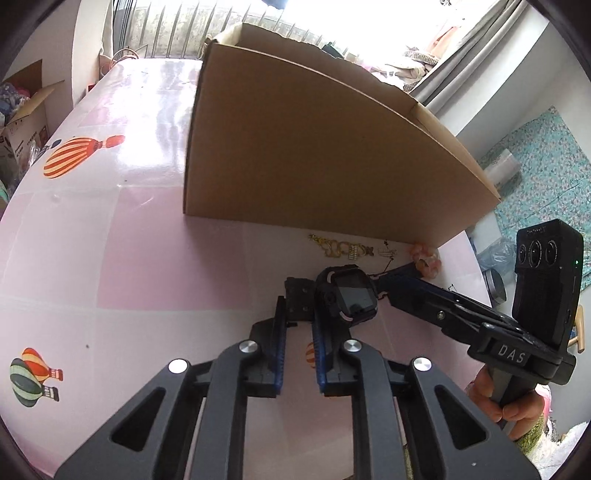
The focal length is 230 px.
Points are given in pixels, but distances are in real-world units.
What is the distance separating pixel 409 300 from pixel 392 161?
0.351ft

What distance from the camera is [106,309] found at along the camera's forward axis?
0.098 metres

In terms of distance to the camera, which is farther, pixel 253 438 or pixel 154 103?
pixel 154 103

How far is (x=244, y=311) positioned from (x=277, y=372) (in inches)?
2.93

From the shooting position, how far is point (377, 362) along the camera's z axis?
0.064 meters

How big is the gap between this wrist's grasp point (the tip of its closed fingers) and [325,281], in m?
0.027

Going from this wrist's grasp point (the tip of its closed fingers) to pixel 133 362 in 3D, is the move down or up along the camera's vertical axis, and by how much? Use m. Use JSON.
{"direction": "down", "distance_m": 0.029}

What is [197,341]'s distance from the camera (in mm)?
115

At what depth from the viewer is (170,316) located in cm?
11.6

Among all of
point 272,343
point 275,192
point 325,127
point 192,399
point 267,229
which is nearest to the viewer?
point 192,399

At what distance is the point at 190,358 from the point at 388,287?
15.4 cm

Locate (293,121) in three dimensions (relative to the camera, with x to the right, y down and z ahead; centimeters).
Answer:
(-0.1, -6.4, 10.3)

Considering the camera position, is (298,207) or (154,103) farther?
(154,103)

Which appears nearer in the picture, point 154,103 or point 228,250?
point 228,250

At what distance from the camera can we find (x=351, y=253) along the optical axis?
0.200 m

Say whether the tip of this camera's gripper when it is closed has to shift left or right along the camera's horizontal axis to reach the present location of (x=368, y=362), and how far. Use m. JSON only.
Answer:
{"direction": "right", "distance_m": 0.024}

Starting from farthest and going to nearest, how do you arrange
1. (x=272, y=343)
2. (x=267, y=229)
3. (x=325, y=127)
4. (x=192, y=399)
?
(x=267, y=229) > (x=325, y=127) > (x=272, y=343) > (x=192, y=399)

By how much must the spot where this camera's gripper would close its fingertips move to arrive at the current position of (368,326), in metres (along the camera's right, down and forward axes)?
(0.058, 0.028, 0.037)

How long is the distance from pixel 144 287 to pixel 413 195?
206 mm

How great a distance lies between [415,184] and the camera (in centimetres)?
15.3

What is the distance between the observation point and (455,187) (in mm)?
158

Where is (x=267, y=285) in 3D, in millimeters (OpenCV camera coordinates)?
(-19, 26, 153)

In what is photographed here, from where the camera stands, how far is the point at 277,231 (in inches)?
7.06

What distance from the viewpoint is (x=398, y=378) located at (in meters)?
0.061

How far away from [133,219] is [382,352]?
0.214 metres

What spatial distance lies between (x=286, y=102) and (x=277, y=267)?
110mm

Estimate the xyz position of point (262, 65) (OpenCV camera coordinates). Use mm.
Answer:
(-14, -79, 74)
